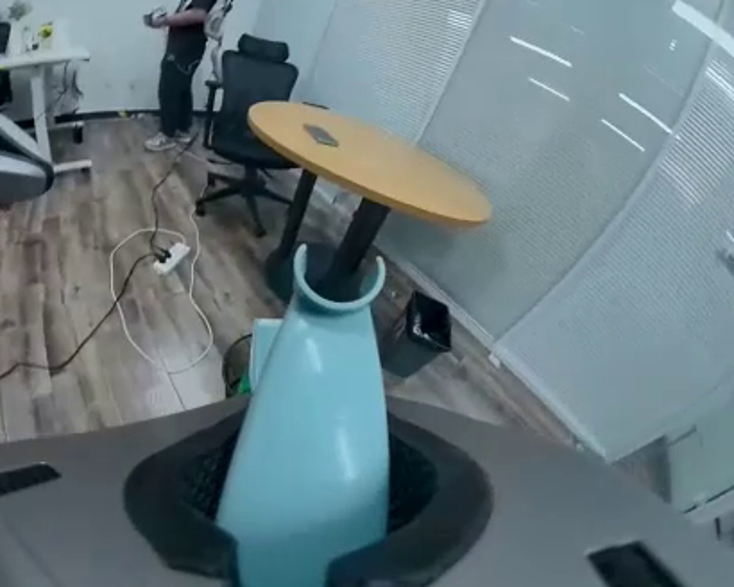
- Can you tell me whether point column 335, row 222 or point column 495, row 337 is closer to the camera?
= point column 495, row 337
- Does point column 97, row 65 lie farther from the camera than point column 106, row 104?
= No
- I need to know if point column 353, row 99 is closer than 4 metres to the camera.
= Yes
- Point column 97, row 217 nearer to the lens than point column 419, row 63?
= Yes
